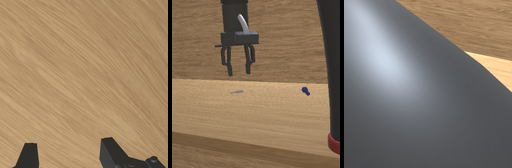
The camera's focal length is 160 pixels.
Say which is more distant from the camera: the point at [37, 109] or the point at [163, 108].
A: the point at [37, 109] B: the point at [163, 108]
B: the point at [163, 108]
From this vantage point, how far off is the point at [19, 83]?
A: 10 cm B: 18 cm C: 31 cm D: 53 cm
B: 18 cm
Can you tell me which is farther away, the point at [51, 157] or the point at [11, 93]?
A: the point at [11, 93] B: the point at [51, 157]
B: the point at [51, 157]
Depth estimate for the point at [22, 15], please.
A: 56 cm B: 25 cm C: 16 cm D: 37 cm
C: 16 cm
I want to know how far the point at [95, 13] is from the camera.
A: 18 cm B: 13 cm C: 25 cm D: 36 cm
A: 18 cm
